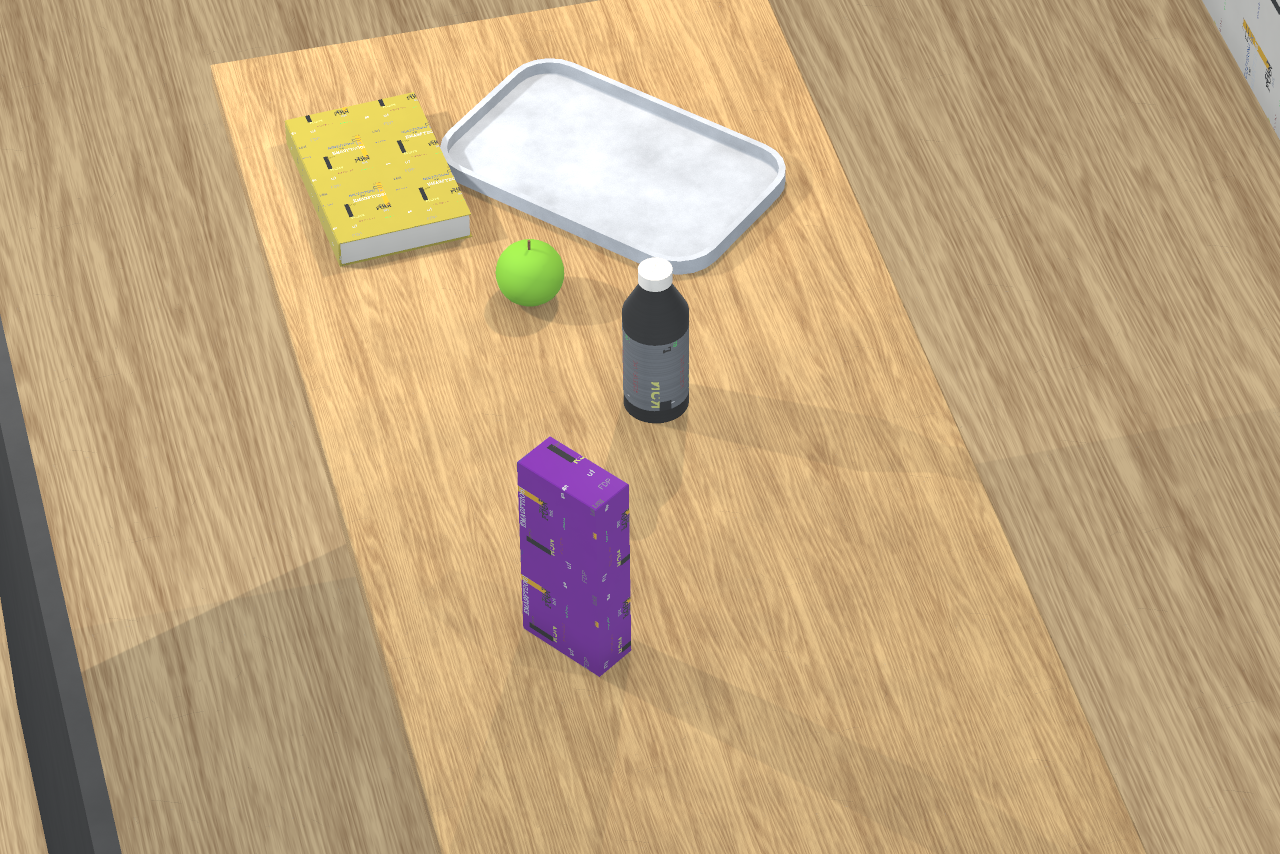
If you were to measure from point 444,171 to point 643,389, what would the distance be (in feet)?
1.18

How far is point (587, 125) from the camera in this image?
421.5cm

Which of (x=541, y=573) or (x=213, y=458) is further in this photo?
(x=213, y=458)

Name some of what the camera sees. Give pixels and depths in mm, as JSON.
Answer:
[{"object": "bottle", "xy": [655, 346], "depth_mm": 3861}, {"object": "box", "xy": [575, 555], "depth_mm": 3628}]

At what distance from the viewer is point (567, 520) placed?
3.61 metres

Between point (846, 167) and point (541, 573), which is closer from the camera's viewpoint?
point (541, 573)

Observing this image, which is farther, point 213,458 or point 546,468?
point 213,458

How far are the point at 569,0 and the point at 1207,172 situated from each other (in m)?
0.86

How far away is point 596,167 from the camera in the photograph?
13.683 ft

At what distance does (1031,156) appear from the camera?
5.48 metres

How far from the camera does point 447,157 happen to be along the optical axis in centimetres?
416.3

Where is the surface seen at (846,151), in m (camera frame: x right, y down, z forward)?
(0.254, -0.339, 5.487)

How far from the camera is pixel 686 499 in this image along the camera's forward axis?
3.86m

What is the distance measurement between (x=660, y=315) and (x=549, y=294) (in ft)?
0.64

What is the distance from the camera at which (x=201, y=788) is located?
15.565ft

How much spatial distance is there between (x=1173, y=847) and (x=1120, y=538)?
0.46 m

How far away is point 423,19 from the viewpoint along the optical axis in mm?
5680

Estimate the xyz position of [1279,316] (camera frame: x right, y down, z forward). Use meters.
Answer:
(0.755, -0.130, 5.264)
